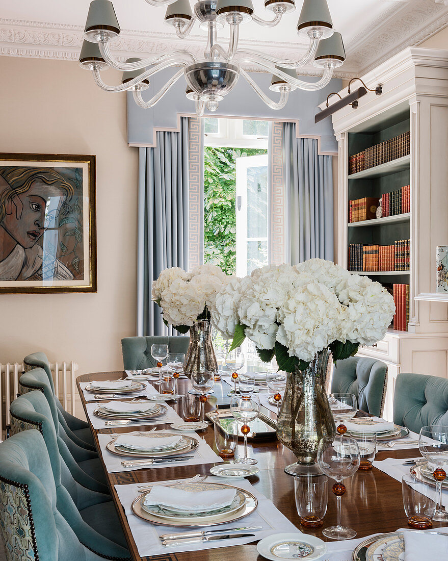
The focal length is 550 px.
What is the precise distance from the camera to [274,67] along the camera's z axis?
2359mm

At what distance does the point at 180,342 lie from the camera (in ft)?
11.4

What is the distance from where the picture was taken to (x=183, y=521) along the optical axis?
1.15 m

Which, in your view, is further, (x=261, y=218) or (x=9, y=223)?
(x=261, y=218)

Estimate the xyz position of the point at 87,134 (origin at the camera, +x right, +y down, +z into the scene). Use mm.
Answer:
(-1038, -1110, 4203)

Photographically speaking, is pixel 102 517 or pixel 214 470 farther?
pixel 102 517

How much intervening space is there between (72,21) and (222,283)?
8.43 ft

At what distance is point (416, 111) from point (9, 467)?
316 centimetres

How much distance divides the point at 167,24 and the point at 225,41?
73.5 inches

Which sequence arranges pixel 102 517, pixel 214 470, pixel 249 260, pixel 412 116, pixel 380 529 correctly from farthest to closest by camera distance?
pixel 249 260
pixel 412 116
pixel 102 517
pixel 214 470
pixel 380 529

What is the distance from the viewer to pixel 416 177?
3434 millimetres

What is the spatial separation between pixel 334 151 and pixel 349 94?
0.72 m

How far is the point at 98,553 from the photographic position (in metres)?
1.52

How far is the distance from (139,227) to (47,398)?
2.32 m

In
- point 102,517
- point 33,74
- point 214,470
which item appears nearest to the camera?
point 214,470

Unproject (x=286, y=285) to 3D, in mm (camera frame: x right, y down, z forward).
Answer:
(159, 14, 1409)

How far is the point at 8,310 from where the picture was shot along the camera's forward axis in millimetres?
4062

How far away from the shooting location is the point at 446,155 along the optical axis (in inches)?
136

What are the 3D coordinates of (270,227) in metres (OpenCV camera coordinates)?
(0.39, -0.45, 4.66)

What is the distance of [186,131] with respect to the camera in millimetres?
4348

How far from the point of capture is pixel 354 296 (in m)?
1.42

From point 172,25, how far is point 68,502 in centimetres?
198

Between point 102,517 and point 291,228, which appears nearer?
point 102,517
